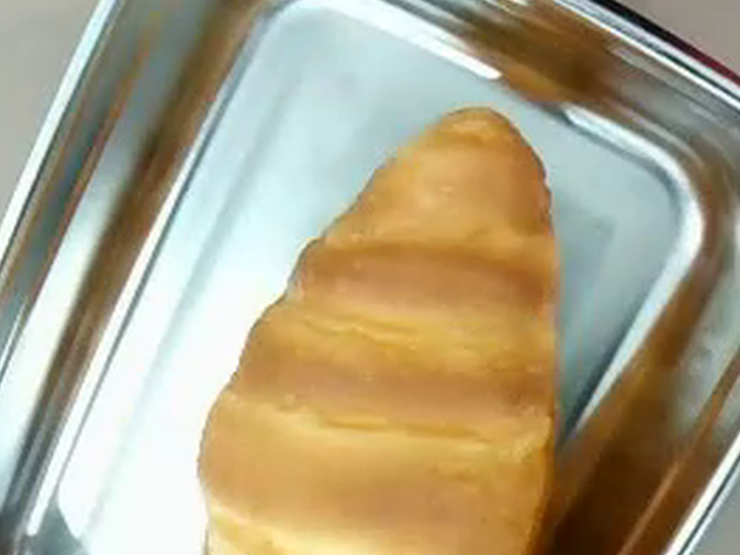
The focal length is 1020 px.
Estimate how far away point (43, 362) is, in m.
0.198
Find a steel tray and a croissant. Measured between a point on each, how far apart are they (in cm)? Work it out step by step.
Steel tray: at (9, 409), depth ≈ 19.5 cm
Croissant: at (386, 435), depth ≈ 17.7 cm
Gap across the image ≈ 7.5 cm
Depth gap = 19.5 − 17.7 = 1.8 cm
Straight-line distance = √(gap across the image² + depth gap²) = √(7.5² + 1.8²) = 7.7 cm
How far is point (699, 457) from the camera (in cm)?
17.1
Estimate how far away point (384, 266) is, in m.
0.181
